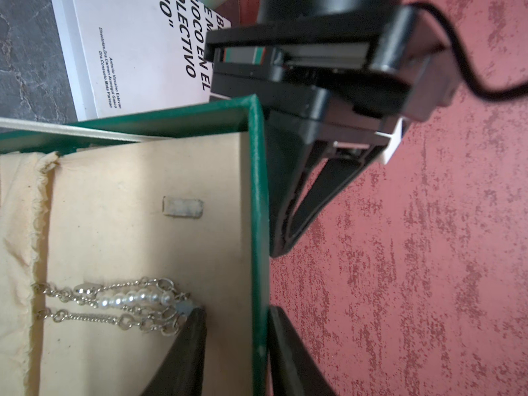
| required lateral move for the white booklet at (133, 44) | left |
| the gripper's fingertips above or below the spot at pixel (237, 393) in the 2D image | above |
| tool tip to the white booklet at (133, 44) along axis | 187 mm |
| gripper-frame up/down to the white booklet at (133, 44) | up: 112 mm |
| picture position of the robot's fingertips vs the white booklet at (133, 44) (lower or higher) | lower |
